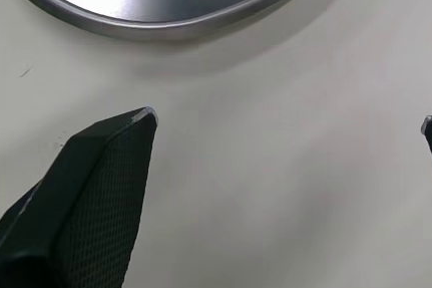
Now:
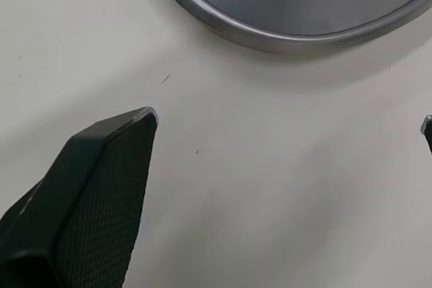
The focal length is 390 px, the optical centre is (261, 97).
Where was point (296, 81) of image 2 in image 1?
[167, 69]
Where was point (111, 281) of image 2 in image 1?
on the gripper
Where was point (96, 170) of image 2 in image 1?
on the gripper
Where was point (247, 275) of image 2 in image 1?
hidden
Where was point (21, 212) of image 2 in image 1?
on the gripper
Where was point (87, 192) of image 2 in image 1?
on the gripper
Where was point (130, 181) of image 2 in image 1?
on the gripper
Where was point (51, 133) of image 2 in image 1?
out of view
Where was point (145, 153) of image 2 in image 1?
on the gripper
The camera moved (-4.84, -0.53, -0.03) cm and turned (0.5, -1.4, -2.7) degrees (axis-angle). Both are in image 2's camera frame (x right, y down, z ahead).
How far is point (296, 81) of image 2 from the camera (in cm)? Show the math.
In image 1: (167, 69)
Lens distortion: small
With the camera's turn undone = (167, 69) rotated by (-0.5, 1.4, 2.7) degrees = (178, 68)
Parallax in x = 178 - 296 = -118 px
Pixels from centre = 178 - 261 = -83 px
Depth = (focal length * move right - pixels from centre * move ahead) / parallax = (390 * (-4.84) - (-83) * (-0.03)) / (-118) = (-1887.6 - 2.49) / (-118) = -1890.09 / (-118) = 16.0 cm
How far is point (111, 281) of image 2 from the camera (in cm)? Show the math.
In image 1: it moves with the camera, so can't triangulate
Depth by eye: about 7.0 cm
